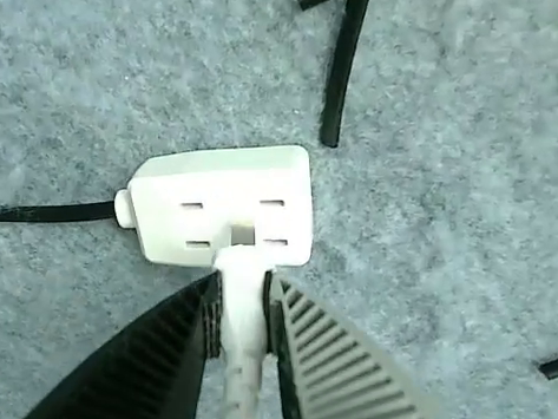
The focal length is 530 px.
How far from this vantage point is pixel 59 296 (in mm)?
182

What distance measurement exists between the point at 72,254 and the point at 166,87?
67 millimetres

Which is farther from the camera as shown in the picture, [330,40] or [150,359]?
[330,40]

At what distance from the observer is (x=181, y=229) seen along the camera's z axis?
150 mm

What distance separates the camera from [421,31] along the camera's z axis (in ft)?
0.449

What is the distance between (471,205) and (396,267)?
1.13 inches

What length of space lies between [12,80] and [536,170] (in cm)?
14.8

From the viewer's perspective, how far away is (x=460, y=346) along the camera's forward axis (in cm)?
18.1

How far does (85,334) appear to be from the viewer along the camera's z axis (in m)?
0.189

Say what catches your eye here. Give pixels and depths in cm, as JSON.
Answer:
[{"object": "white two-prong plug", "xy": [242, 314], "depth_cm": 12.8}, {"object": "white outlet block", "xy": [223, 207], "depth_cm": 14.4}]

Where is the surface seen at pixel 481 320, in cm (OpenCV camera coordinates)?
(6.5, 3.6, 17.6)

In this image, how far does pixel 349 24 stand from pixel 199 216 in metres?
0.063

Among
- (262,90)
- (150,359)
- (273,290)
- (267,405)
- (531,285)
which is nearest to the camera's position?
(150,359)

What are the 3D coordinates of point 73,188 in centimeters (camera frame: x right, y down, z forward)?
(-6.4, -0.7, 16.2)

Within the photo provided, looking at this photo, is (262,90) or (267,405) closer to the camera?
(262,90)

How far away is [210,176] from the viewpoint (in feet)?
0.463

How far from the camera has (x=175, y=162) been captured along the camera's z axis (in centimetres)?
15.0

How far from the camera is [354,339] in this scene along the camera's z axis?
0.106 meters
